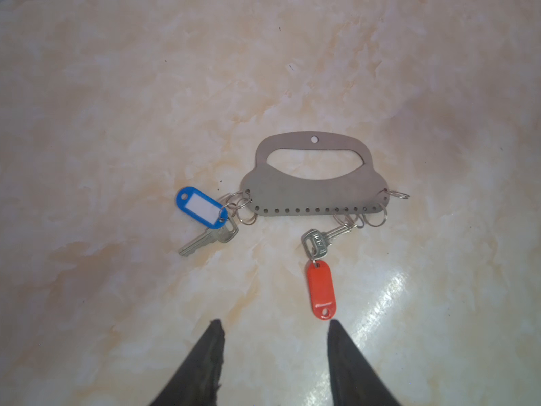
Reading the image from its top edge downward, does the red-tagged key seen at (319,275) come after the blue-tagged key seen at (195,203)?
yes

Switching this landscape shot to portrait by rotating it 90 degrees to the left, is the red-tagged key seen at (319,275) above or below the blue-tagged key seen at (195,203)?
above

If this photo were rotated 180 degrees, would the red-tagged key seen at (319,275) end up to the left or right of the blue-tagged key seen at (195,203)?
left

Suppose the picture is drawn on a screen starting at its bottom row. Which shows up first, the red-tagged key seen at (319,275) or the blue-tagged key seen at (195,203)?
the red-tagged key

